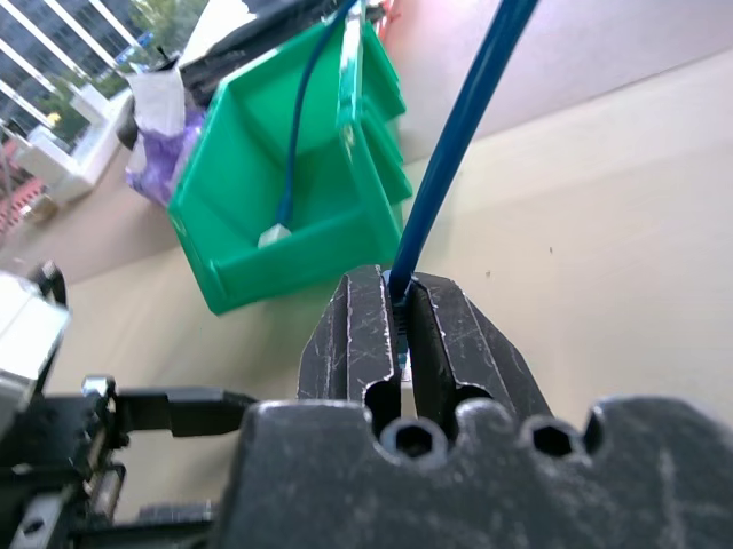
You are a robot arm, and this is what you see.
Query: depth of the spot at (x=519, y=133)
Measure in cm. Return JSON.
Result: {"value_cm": 24.1}
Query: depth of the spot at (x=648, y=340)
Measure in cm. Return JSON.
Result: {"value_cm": 15.6}
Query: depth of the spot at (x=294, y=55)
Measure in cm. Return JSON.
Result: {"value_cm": 27.9}
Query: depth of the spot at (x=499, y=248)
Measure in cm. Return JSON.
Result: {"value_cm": 21.1}
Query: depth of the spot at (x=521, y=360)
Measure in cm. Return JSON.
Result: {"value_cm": 7.0}
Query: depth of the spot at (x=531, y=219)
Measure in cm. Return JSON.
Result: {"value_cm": 21.0}
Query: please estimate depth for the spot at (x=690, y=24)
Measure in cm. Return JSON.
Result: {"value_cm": 22.3}
